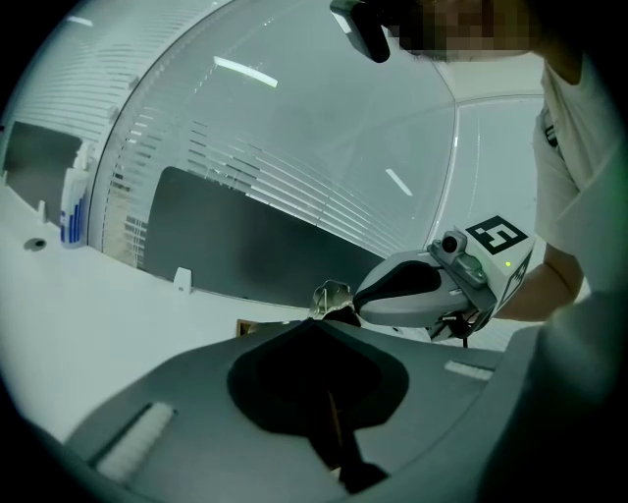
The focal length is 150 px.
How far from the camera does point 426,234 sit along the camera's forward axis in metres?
0.672

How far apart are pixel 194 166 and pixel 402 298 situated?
0.414 meters

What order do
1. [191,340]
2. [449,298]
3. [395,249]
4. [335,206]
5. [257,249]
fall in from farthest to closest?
[395,249] → [335,206] → [257,249] → [191,340] → [449,298]

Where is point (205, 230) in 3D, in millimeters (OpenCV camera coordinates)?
(-222, -37, 262)

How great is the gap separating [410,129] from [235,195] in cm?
70.8

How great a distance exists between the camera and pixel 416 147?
49.2 centimetres

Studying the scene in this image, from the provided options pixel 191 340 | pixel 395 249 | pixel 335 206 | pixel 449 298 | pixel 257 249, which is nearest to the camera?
pixel 449 298

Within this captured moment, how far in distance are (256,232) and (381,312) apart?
283 millimetres

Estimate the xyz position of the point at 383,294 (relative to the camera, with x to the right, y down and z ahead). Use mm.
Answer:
(63, 42, 127)

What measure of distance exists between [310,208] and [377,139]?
0.340m

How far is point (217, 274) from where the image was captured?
299 millimetres

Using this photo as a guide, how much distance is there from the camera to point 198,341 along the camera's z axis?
20.4 cm

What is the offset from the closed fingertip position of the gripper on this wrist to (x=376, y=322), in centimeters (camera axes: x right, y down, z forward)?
(4.7, 1.3, 0.9)

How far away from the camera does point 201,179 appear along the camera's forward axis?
0.801 ft

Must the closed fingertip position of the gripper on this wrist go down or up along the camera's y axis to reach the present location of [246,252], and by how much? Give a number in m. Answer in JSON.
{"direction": "up", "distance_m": 0.043}

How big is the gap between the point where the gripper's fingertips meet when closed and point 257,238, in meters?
0.256

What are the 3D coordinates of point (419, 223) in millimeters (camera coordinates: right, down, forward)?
(501, -120, 618)

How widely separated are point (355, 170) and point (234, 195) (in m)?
0.340

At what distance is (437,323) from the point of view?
4.19 inches

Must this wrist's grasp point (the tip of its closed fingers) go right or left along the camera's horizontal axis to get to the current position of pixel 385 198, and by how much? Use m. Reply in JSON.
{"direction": "right", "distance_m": 0.242}

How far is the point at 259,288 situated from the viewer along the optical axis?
13.90 inches

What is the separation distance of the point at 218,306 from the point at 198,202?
0.760 feet

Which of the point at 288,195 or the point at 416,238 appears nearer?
the point at 288,195

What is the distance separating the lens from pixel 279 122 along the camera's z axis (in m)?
0.286

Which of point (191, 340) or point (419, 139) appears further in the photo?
point (419, 139)

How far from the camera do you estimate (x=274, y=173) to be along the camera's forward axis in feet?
1.039
